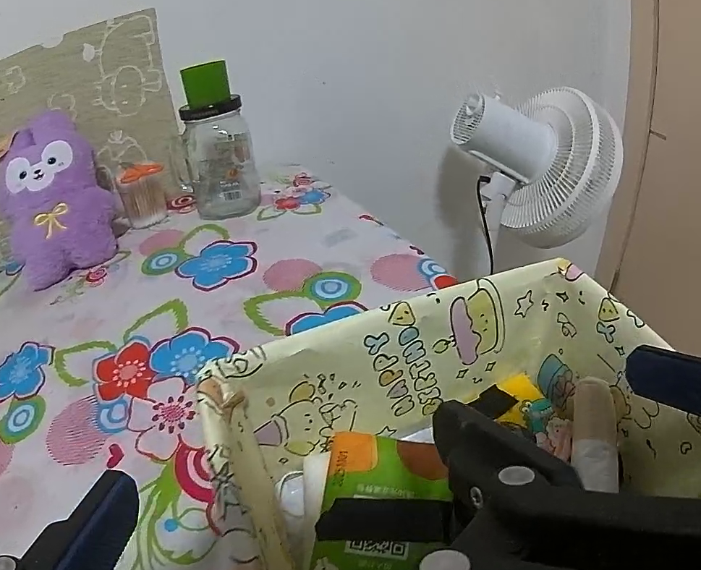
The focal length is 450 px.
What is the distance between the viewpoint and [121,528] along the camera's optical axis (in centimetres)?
8.7

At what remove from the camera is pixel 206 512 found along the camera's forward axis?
0.213 m

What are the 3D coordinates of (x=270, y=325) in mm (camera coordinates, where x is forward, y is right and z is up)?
(346, -62, -31)

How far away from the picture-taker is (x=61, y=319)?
379mm

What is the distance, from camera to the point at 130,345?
33.6cm

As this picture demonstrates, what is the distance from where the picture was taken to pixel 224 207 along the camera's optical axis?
508 millimetres

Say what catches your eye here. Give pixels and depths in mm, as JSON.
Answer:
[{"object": "flowered bench", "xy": [178, 279], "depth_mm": 414}]

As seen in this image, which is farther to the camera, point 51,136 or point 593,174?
point 593,174

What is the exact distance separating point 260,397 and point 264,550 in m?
0.075

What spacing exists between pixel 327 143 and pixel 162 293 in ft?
1.327

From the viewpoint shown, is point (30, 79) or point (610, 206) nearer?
point (30, 79)

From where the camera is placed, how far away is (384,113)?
2.346 feet

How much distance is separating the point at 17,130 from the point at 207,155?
284 mm

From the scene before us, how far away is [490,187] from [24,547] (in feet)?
2.419

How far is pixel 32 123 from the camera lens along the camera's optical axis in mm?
450

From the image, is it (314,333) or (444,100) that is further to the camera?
(444,100)

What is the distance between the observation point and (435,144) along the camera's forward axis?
0.789 metres

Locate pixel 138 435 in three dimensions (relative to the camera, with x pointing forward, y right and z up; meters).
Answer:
(0.258, -0.140, -0.097)
